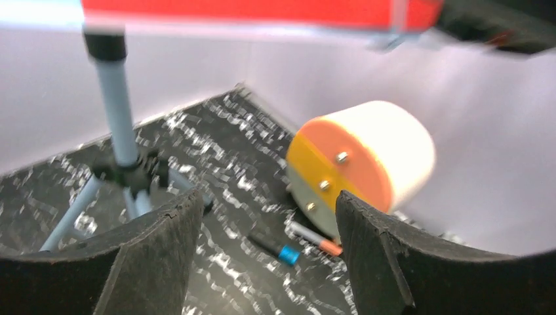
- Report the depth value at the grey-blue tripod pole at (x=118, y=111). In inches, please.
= 9.1
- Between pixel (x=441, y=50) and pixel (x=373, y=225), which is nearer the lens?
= pixel (x=373, y=225)
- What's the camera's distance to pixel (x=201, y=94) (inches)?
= 32.4
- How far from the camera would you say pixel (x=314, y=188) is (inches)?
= 22.2
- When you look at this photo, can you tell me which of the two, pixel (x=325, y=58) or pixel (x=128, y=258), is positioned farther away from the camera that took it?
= pixel (x=325, y=58)
